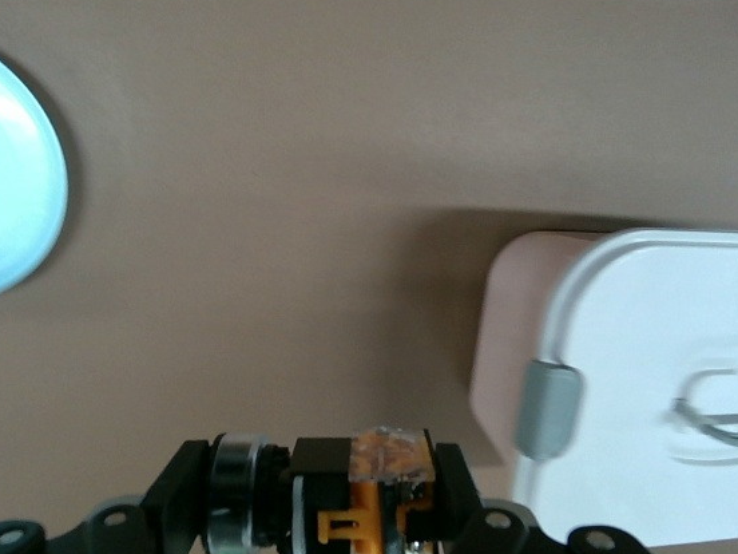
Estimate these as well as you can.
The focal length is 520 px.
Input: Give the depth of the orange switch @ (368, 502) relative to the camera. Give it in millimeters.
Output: 137 mm, roughly.
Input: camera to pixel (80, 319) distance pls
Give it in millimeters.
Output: It's 398 mm away.
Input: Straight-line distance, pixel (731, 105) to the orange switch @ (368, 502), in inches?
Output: About 20.9 in apart.
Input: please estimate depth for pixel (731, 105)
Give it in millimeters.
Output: It's about 486 mm away.
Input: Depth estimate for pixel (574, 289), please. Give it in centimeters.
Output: I'd estimate 32.0 cm.
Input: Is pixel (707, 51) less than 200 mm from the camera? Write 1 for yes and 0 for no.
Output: 0
